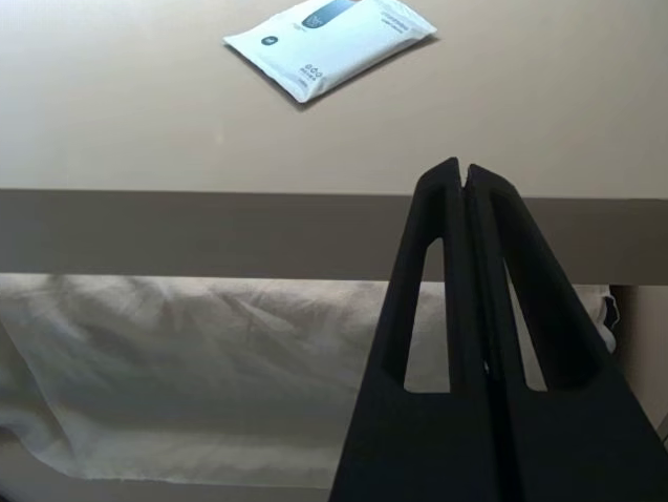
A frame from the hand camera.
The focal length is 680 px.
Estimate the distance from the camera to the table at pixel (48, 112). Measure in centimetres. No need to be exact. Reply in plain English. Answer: 47 cm from the camera.
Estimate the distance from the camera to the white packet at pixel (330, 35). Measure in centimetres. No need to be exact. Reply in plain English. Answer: 49 cm from the camera.
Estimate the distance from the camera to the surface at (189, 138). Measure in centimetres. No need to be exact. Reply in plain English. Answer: 44 cm from the camera.
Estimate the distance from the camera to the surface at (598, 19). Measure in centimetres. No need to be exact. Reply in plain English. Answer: 49 cm from the camera.
